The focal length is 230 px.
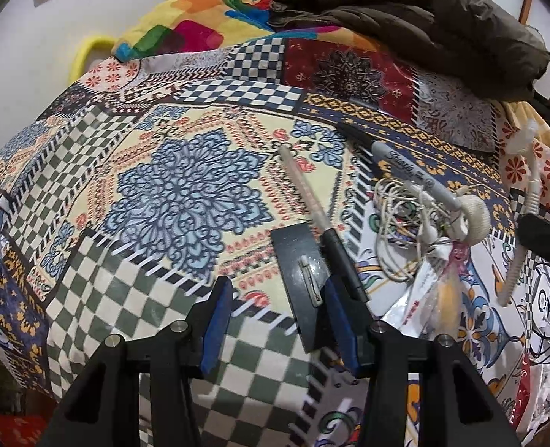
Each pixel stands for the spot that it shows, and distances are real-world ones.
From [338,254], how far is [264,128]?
13.1 cm

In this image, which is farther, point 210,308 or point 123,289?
point 123,289

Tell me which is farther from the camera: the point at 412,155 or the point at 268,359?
the point at 412,155

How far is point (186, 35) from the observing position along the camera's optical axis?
354mm

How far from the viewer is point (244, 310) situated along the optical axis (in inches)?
4.71

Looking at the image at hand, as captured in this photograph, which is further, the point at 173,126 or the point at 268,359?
the point at 173,126

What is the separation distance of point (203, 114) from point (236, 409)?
243 mm

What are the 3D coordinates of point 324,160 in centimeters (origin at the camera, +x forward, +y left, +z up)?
(17.7, -3.9, 4.9)

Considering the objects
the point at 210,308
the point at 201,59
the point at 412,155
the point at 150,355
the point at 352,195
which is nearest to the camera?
the point at 150,355

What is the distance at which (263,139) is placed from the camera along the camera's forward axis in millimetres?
189

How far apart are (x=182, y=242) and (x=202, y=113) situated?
144mm

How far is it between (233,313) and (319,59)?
0.341 m

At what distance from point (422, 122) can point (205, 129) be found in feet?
0.948

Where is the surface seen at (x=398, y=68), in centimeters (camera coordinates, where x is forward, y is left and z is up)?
(25.1, -18.0, 22.7)

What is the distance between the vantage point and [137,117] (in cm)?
21.9

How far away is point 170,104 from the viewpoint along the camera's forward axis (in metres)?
0.229

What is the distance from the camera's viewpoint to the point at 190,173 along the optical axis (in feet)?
0.553

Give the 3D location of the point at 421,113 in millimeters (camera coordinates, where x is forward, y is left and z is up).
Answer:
(258, -209, 158)

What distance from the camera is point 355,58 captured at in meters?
0.262

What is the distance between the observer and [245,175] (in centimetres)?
16.8

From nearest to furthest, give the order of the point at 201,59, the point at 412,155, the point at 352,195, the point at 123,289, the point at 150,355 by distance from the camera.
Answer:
the point at 150,355, the point at 123,289, the point at 352,195, the point at 412,155, the point at 201,59

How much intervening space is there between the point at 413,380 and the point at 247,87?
307 mm

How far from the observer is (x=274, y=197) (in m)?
0.158
